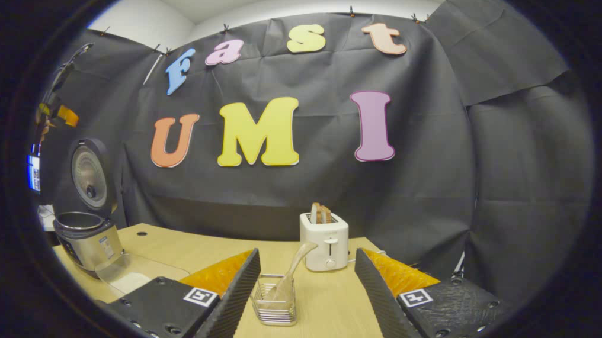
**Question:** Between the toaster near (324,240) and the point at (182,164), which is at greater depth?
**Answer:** point at (182,164)

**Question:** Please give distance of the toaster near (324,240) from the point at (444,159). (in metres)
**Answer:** 0.609

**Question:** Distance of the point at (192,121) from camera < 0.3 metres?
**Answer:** no

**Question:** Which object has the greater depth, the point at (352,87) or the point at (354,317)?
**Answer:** point at (352,87)

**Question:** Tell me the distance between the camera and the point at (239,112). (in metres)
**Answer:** 0.801

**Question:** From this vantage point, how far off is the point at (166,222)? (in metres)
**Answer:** 0.796

